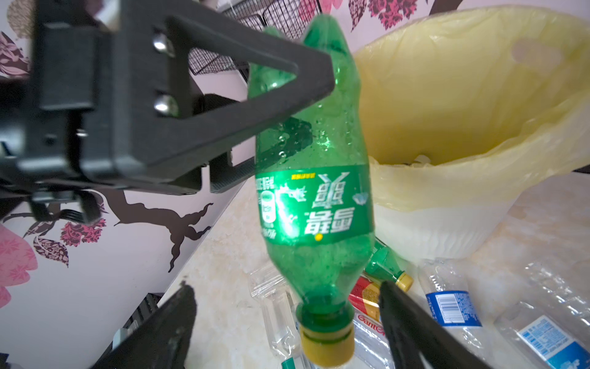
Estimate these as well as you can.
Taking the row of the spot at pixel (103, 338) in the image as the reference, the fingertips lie above it.
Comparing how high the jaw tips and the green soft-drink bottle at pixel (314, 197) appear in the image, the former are lower.
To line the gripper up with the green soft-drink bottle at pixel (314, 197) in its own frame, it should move 0.5 in right and 1.5 in up.
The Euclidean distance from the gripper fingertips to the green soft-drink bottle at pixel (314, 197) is 1.7 in.
